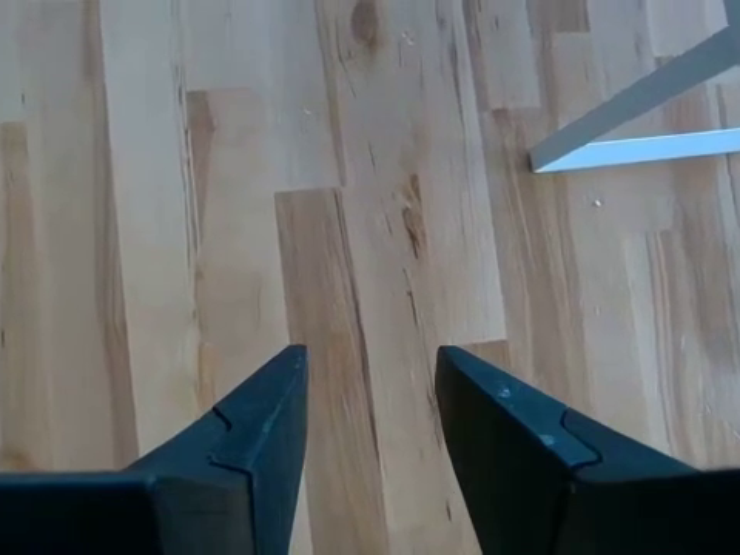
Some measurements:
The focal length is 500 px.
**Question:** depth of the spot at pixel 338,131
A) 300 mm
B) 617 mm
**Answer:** A) 300 mm

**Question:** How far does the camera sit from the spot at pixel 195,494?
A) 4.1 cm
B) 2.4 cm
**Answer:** A) 4.1 cm

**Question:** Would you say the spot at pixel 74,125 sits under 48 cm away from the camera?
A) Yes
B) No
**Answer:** A) Yes

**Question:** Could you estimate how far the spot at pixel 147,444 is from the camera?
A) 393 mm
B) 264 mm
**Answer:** B) 264 mm

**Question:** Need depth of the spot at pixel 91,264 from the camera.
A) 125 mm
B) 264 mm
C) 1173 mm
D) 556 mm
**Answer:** B) 264 mm

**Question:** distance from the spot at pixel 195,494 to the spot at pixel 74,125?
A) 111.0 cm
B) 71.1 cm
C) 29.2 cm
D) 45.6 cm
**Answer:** C) 29.2 cm

